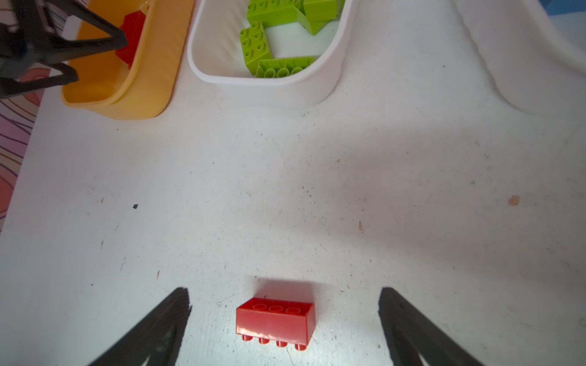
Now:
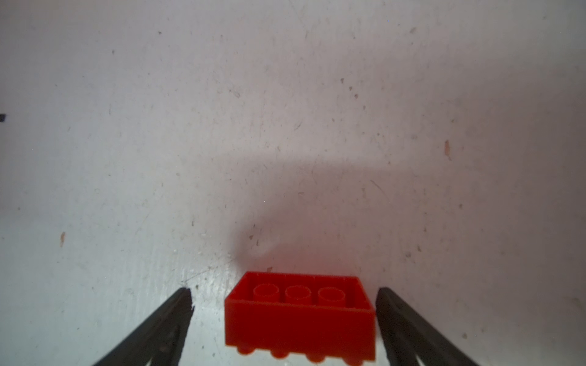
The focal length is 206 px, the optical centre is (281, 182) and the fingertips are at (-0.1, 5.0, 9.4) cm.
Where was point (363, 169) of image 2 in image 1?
[315, 237]
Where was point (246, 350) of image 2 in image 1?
[247, 339]
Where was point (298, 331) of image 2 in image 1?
[273, 327]
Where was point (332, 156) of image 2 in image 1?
[298, 229]
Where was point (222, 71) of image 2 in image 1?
[243, 182]
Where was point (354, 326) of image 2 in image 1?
[300, 326]
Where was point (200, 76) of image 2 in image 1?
[232, 185]
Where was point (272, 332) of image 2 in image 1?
[260, 328]
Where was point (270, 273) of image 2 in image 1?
[265, 299]
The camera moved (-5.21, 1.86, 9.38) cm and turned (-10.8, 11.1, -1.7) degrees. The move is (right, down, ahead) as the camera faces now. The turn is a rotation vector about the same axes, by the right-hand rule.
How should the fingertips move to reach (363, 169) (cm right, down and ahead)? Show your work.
In image 1: (315, 237)
Lens distortion: small
Corrected for the turn = (315, 237) rotated by (10.8, -11.1, 1.7) degrees = (273, 197)
Shift in x = 273 − 363 = -90 px
Pixels from centre = 273 − 281 = -8 px
Depth = (focal length × move right − pixels from centre × move ahead) ÷ shift = (206 × (-5.21) − (-8) × 9.38) ÷ (-90) = (-1073.26 − (-75.04)) ÷ (-90) = -998.22 ÷ (-90) = 11.1 cm
Right of the camera = (x − centre x) × depth ÷ focal length = (363 − 281) × 11.1 ÷ 206 = 4.4 cm
Down from the camera = (y − centre y) × depth ÷ focal length = (169 − 182) × 11.1 ÷ 206 = -0.7 cm
From the fingertips = (right, down, depth) − fingertips = (4.4, -0.7, 11.1) − (-0.1, 5.0, 9.4) = (4.5, -5.7, 1.7) cm
Is that point where the fingertips would close? no
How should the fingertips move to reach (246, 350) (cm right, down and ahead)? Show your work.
In image 1: (247, 339)
Lens distortion: small, but non-square pixels can throw off triangulation
Estimated depth ≈ 9.2 cm
Right of the camera ≈ -1.6 cm
Down from the camera ≈ 7.1 cm
From the fingertips = (right, down, depth) − fingertips = (-1.6, 7.1, 9.2) − (-0.1, 5.0, 9.4) = (-1.5, 2.1, -0.2) cm
Is that point where the fingertips would close? maybe
